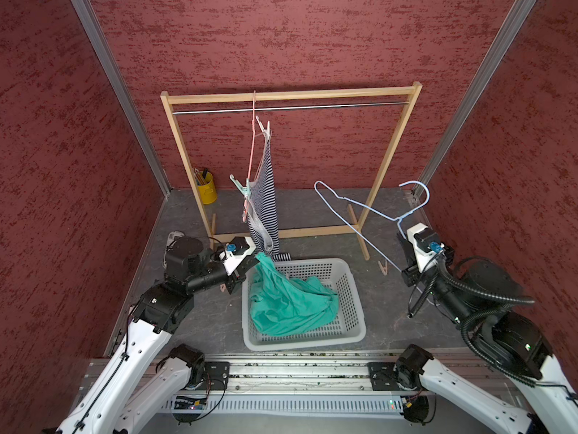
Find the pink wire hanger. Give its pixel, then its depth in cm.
(245, 210), 59.5 cm
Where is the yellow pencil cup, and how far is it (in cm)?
(208, 195), 112.3 cm
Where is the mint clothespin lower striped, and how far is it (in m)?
(246, 190), 0.607 m
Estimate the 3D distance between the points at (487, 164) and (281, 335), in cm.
86.8
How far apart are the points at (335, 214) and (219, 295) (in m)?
0.52
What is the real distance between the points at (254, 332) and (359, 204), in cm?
50.0
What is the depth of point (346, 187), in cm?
125.4
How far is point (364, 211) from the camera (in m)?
0.98
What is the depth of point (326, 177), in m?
1.21
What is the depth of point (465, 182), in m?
0.96
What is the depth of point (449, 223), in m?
1.04
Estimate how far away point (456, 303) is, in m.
0.43
